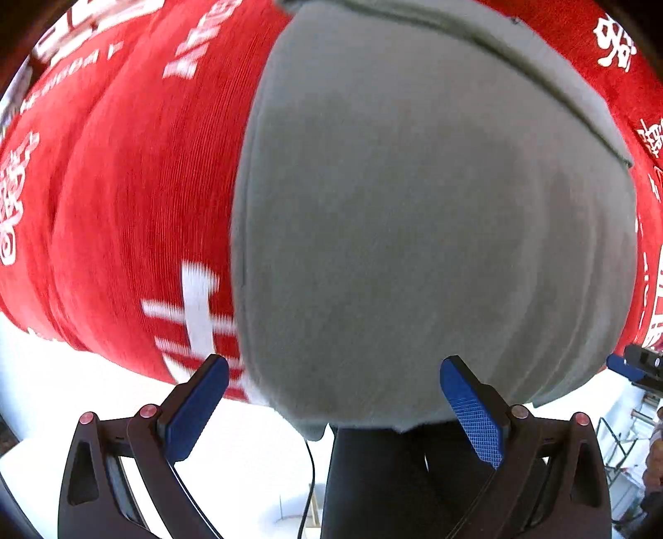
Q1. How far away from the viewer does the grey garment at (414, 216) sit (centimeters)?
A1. About 12.1 cm.

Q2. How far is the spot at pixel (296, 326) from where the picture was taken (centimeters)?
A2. Maybe 13.9 cm.

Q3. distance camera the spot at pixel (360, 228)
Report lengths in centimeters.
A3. Its depth is about 12.2 cm.

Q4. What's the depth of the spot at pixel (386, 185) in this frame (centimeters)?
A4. It's 11.5 cm away.

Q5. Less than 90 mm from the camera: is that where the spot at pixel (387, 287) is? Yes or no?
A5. No.

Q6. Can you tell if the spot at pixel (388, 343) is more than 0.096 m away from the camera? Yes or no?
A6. Yes.

